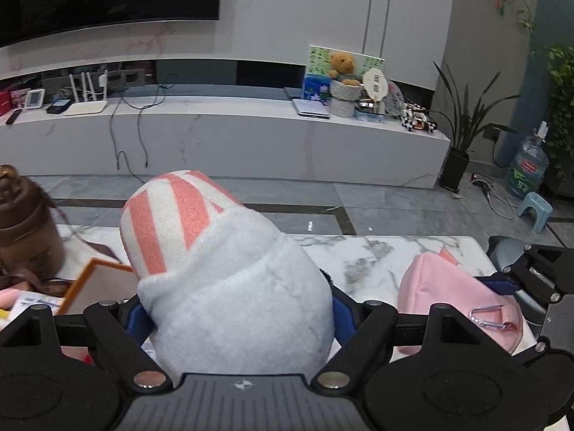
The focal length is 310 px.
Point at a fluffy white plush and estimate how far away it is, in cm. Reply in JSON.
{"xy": [236, 293], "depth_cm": 9.8}
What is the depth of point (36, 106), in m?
1.313
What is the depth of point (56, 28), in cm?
106.6
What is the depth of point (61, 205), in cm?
120.4
